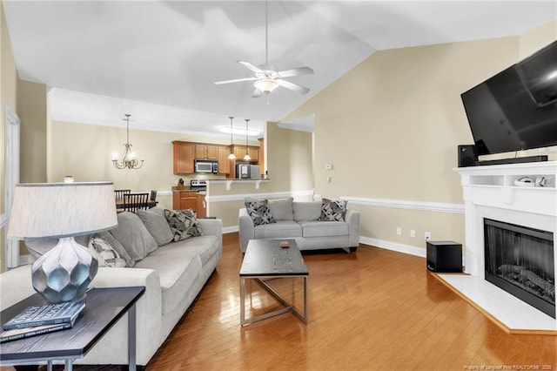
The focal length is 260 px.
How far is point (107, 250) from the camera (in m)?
2.02
